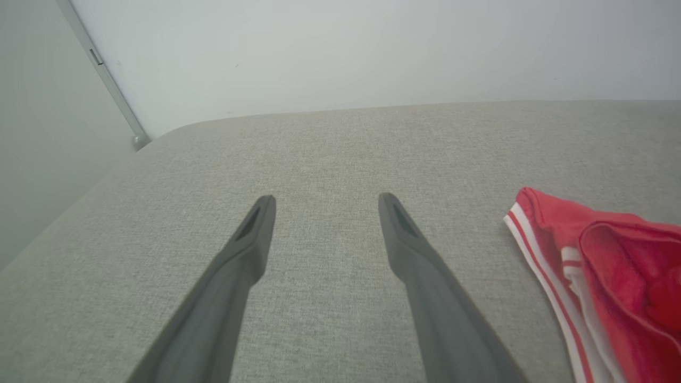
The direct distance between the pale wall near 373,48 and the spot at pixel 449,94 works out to 7.8 in.
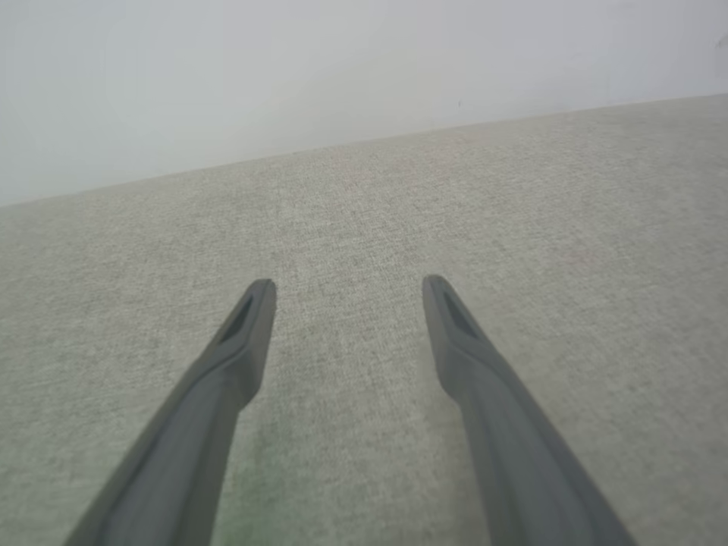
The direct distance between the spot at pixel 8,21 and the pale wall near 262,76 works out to 10.0 in.
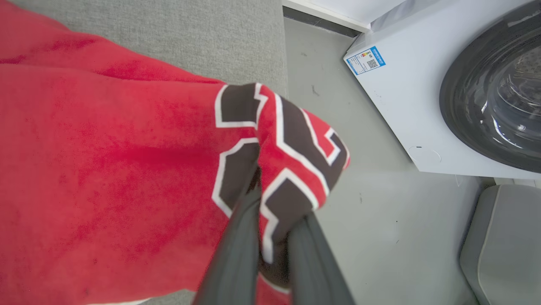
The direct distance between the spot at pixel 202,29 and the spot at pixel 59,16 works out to 3.3 in.
